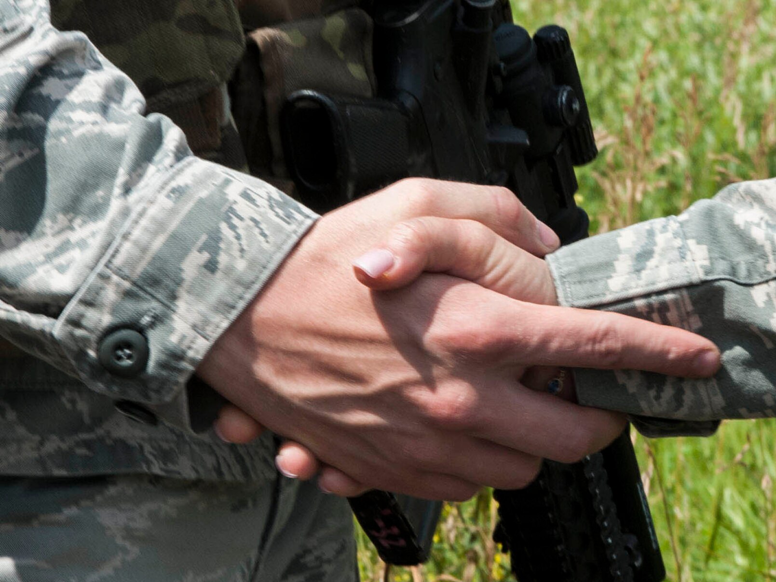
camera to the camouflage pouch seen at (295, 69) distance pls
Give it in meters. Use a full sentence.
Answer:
Relative to the camera, the camouflage pouch seen at (295, 69) sits at a depth of 0.755 metres.
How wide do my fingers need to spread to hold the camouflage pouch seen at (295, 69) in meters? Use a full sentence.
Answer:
The span of the camouflage pouch seen at (295, 69) from edge to edge is 0.078 metres.
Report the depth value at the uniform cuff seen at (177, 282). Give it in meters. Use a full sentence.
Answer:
The picture puts the uniform cuff seen at (177, 282) at a depth of 0.647 metres.
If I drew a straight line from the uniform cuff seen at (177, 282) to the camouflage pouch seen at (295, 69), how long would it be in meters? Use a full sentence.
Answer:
The uniform cuff seen at (177, 282) and the camouflage pouch seen at (295, 69) are 0.148 metres apart.
